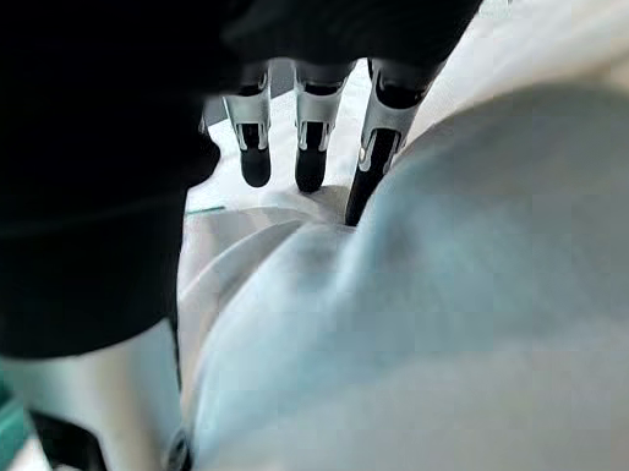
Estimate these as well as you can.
- please estimate depth for the surface at (x=273, y=452)
- 7.3 cm
- whats closer to the camera the surface at (x=521, y=441) or the surface at (x=622, y=218)
- The surface at (x=521, y=441)
- distance camera the surface at (x=244, y=403)
- 8.8 cm
- distance from the surface at (x=521, y=441) to the surface at (x=622, y=218)?
- 6.3 cm
- Work out how far the surface at (x=427, y=48) is from the camera's viewpoint.
- 8.1 cm
